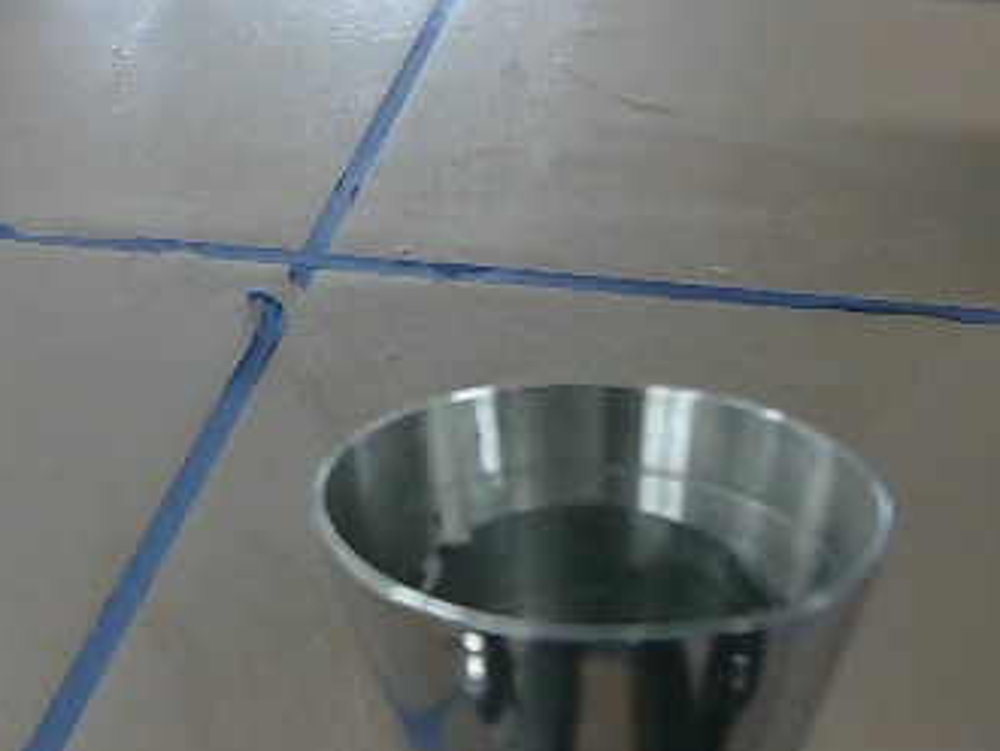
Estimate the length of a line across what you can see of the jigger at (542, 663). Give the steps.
Real size ≈ 6.0 cm
Edges: (371, 663), (834, 663)
Size in the image = 834 − 371 = 463 px
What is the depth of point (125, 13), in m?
0.798
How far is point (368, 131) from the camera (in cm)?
66.7
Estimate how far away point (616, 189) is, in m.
0.613
